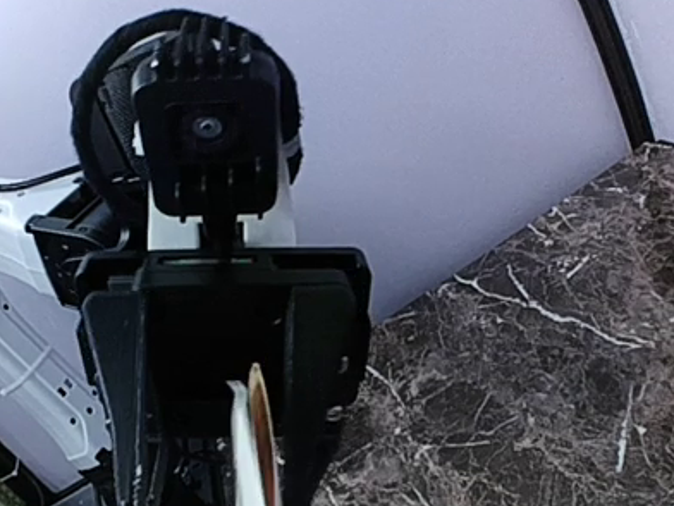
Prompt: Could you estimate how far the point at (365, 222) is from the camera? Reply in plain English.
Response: The camera is 72.2 cm from the point at (365, 222).

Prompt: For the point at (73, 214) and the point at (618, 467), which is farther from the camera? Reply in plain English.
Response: The point at (618, 467), by depth.

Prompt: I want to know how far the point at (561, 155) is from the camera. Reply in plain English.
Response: Roughly 77.5 cm.

